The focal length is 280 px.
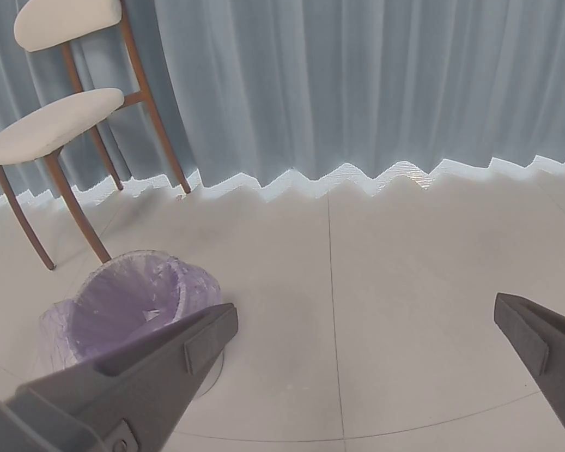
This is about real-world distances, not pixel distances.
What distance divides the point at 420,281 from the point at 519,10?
2.694ft

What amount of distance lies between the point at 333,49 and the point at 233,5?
11.87 inches

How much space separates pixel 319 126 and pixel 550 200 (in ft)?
2.69

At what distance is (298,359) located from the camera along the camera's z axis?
0.58 m

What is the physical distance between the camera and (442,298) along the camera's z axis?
577mm

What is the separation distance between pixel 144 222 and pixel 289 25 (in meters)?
0.79

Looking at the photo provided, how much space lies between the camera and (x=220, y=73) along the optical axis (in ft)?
2.63

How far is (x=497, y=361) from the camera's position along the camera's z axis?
443 mm

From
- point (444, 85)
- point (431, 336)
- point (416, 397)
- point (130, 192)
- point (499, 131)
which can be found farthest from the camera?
point (130, 192)

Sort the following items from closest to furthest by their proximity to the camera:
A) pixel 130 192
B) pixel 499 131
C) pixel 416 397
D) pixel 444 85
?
pixel 416 397 < pixel 444 85 < pixel 499 131 < pixel 130 192

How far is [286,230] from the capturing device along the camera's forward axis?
2.779 feet

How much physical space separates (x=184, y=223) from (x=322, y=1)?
2.568ft

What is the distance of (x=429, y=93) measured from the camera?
2.279ft

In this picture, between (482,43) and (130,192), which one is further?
(130,192)

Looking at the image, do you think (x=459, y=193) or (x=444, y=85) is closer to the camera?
(x=444, y=85)

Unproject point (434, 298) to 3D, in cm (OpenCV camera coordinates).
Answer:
(33.4, 17.9, 58.5)

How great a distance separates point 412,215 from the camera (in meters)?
0.78

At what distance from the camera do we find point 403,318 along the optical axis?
1.895 feet

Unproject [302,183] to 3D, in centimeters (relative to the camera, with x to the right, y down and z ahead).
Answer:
(6.8, -14.8, 99.8)

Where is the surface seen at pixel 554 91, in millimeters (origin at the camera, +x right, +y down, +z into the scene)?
(897, -428, 578)

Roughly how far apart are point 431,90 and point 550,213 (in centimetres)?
55.8

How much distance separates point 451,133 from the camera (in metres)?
0.79

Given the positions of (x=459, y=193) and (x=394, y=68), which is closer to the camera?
(x=394, y=68)
